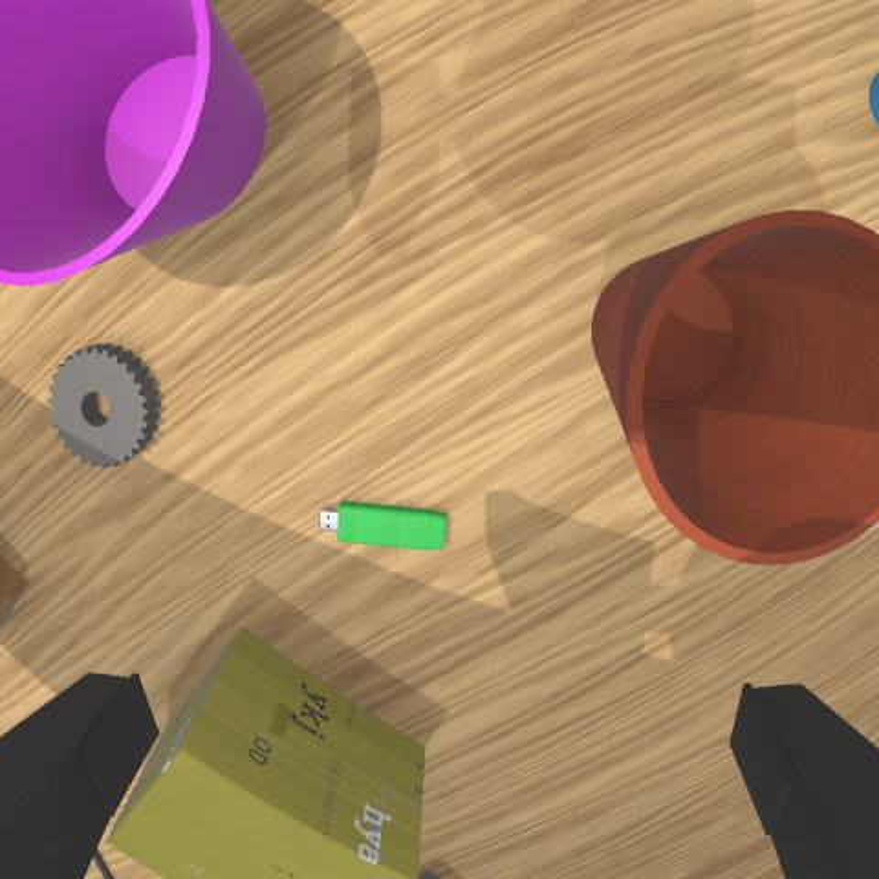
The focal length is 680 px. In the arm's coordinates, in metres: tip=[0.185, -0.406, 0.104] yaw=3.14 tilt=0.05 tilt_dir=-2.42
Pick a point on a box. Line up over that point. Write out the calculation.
Box: pixel (275, 781)
Going straight down, the gripper lands at: (455, 413)
Offset right in the image ≈ -0.063 m
Offset up in the image ≈ -0.108 m
Image right, in the arm's axes = (cos(yaw), sin(yaw)) = (cos(3.14), sin(3.14)) = (-1.000, 0.002)
Image up, in the arm's axes = (-sin(yaw), cos(yaw)) = (-0.002, -1.000)
Move = offset right × image right + offset up × image up = -0.063 × (-1.000, 0.002) + (-0.108) × (-0.002, -1.000) = (0.063, 0.108) m
Goal = tip + move = (0.185, -0.406) + (0.063, 0.108) = (0.248, -0.298) m
Length of the move = √(0.063² + 0.108²) = 0.125 m
Lined up before the move (within 0.02 m)? 0.125 ≥ 0.02, so no
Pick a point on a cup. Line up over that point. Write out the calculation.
Cup: pixel (773, 381)
Going straight down, the gripper lands at: (455, 413)
Offset right in the image ≈ 0.097 m
Offset up in the image ≈ 0.018 m
Image right, in the arm's axes = (cos(yaw), sin(yaw)) = (cos(3.14), sin(3.14)) = (-1.000, 0.002)
Image up, in the arm's axes = (-sin(yaw), cos(yaw)) = (-0.002, -1.000)
Move = offset right × image right + offset up × image up = 0.097 × (-1.000, 0.002) + 0.018 × (-0.002, -1.000) = (-0.097, -0.018) m
Goal = tip + move = (0.185, -0.406) + (-0.097, -0.018) = (0.088, -0.424) m
Length of the move = √((-0.097)² + (-0.018)²) = 0.099 m
Lined up before the move (within 0.02 m)? 0.099 ≥ 0.02, so no
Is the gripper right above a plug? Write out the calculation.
Plug: pixel (385, 526)
Going straight down, the gripper lands at: (455, 413)
Offset right in the image ≈ -0.026 m
Offset up in the image ≈ -0.039 m
Image right, in the arm's axes = (cos(yaw), sin(yaw)) = (cos(3.14), sin(3.14)) = (-1.000, 0.002)
Image up, in the arm's axes = (-sin(yaw), cos(yaw)) = (-0.002, -1.000)
Move = offset right × image right + offset up × image up = -0.026 × (-1.000, 0.002) + (-0.039) × (-0.002, -1.000) = (0.026, 0.039) m
Goal = tip + move = (0.185, -0.406) + (0.026, 0.039) = (0.211, -0.367) m
Length of the move = √(0.026² + 0.039²) = 0.047 m
Lined up (within 0.02 m)? 0.047 ≥ 0.02, so no
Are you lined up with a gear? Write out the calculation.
Gear: pixel (85, 412)
Going straight down, the gripper lands at: (455, 413)
Offset right in the image ≈ -0.137 m
Offset up in the image ≈ 0.005 m
Image right, in the arm's axes = (cos(yaw), sin(yaw)) = (cos(3.14), sin(3.14)) = (-1.000, 0.002)
Image up, in the arm's axes = (-sin(yaw), cos(yaw)) = (-0.002, -1.000)
Move = offset right × image right + offset up × image up = -0.137 × (-1.000, 0.002) + 0.005 × (-0.002, -1.000) = (0.137, -0.005) m
Goal = tip + move = (0.185, -0.406) + (0.137, -0.005) = (0.322, -0.411) m
Length of the move = √(0.137² + (-0.005)²) = 0.137 m
Lined up (within 0.02 m)? 0.137 ≥ 0.02, so no
